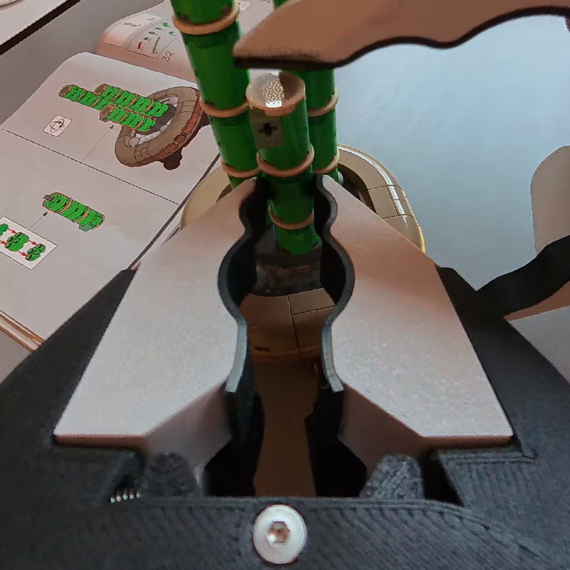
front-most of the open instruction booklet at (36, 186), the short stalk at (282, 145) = The short stalk.
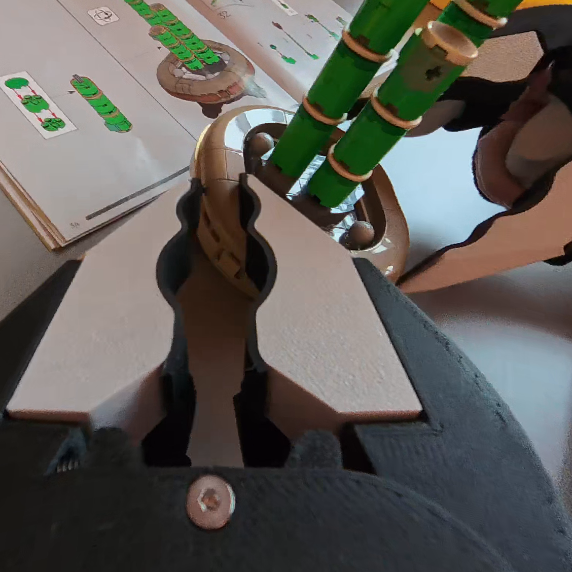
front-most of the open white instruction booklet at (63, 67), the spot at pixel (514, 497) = The spot at pixel (514, 497).
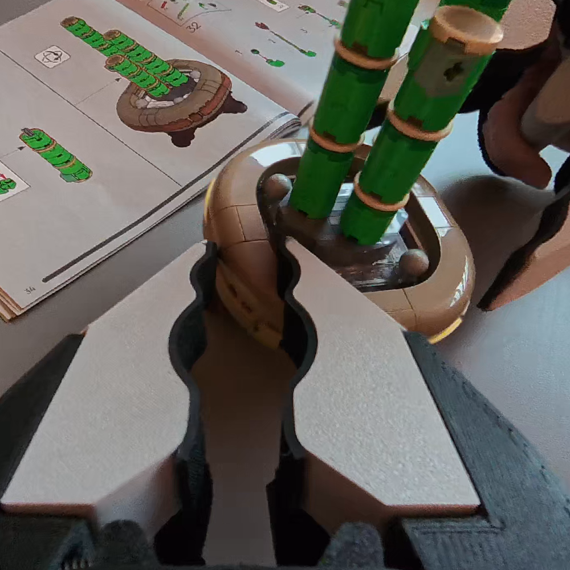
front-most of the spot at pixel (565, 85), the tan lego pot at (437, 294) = The tan lego pot at (437, 294).
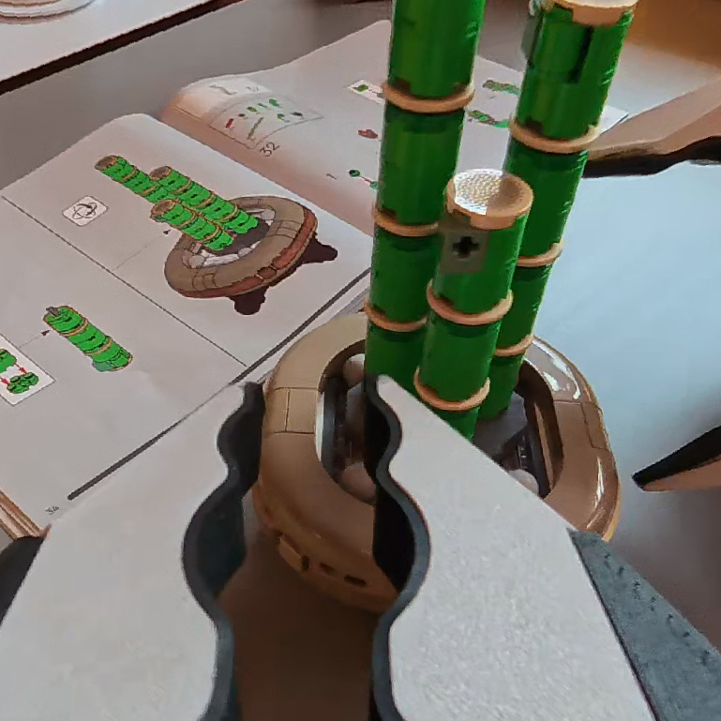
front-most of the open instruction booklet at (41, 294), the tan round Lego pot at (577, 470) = The tan round Lego pot.
